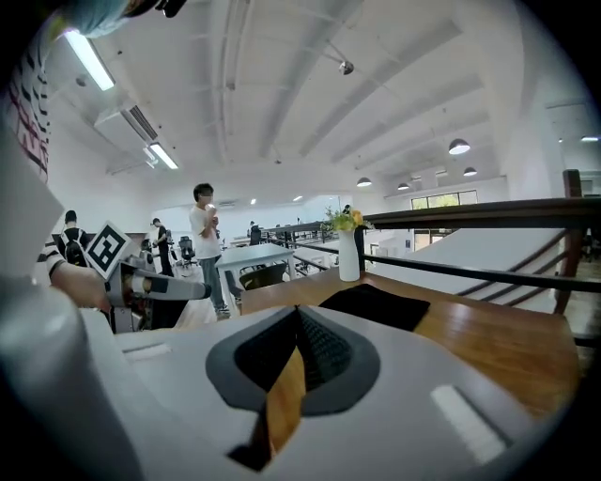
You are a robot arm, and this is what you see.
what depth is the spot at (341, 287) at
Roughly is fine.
Approximately 25 inches.

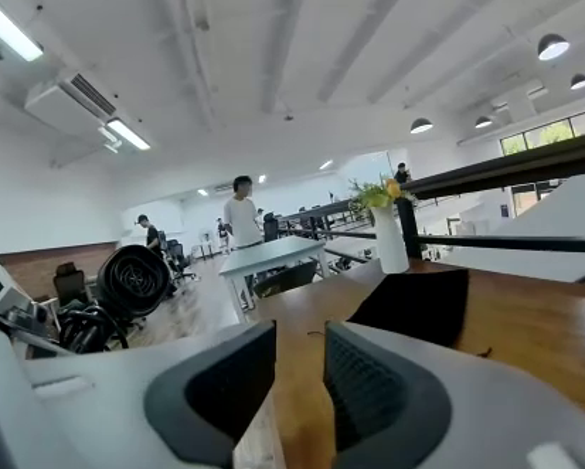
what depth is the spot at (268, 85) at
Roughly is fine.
Approximately 150 inches.

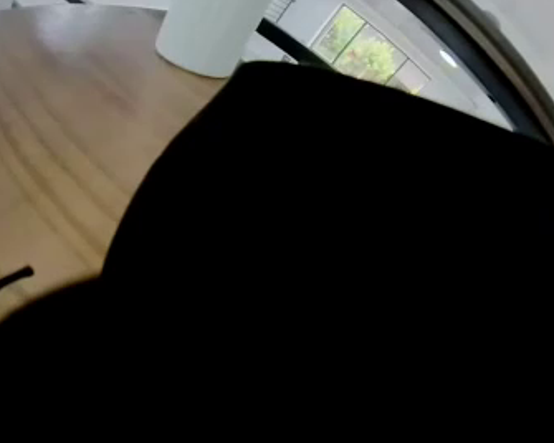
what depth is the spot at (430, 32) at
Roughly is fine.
Approximately 12 inches.

